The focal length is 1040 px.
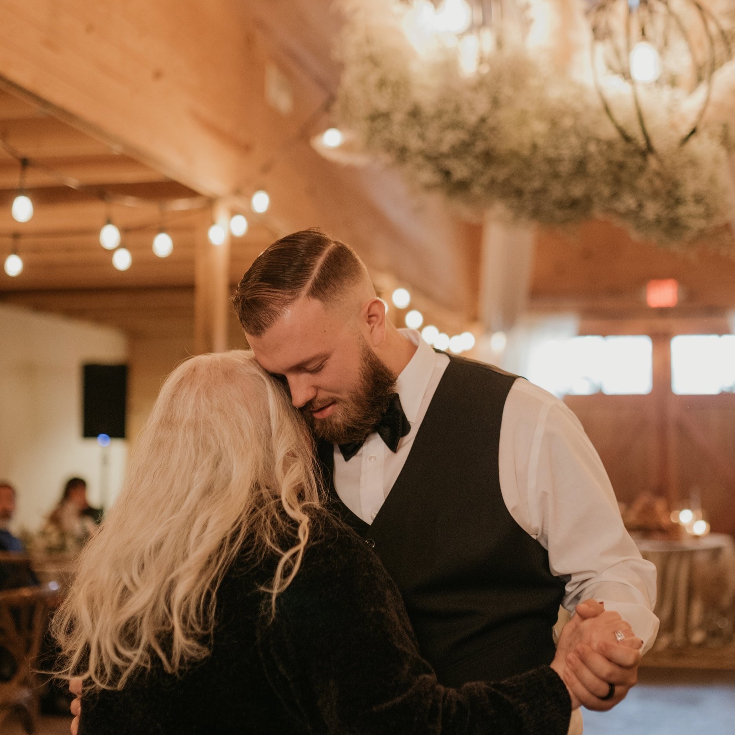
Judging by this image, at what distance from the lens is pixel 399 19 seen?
15.2 feet

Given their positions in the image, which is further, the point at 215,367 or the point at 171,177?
the point at 171,177

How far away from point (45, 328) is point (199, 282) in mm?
5677

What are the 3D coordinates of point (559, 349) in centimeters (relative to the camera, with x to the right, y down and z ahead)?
(224, -21, 1211)

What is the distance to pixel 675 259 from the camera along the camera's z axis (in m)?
11.7

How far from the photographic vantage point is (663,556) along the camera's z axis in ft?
25.8

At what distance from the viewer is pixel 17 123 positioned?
4821mm

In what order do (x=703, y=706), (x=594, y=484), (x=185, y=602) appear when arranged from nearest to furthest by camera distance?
(x=185, y=602) → (x=594, y=484) → (x=703, y=706)

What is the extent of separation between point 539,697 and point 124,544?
2.07ft

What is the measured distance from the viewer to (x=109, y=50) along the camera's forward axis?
4.61m

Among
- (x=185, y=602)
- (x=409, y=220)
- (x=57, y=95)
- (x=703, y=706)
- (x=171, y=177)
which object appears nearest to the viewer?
(x=185, y=602)

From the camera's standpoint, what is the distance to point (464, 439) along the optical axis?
175 centimetres

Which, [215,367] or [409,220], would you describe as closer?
[215,367]

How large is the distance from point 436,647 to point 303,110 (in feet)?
20.9

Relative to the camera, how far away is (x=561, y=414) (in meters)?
1.79

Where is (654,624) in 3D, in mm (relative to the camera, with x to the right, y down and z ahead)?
(460, 412, 1680)

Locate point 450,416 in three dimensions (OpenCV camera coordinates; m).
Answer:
(0.14, 0.08, 1.77)

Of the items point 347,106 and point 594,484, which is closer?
point 594,484

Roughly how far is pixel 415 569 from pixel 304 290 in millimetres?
487

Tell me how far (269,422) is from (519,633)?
21.4 inches

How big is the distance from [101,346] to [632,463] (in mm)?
6296

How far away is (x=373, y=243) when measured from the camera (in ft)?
31.0

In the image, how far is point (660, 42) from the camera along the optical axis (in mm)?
4455
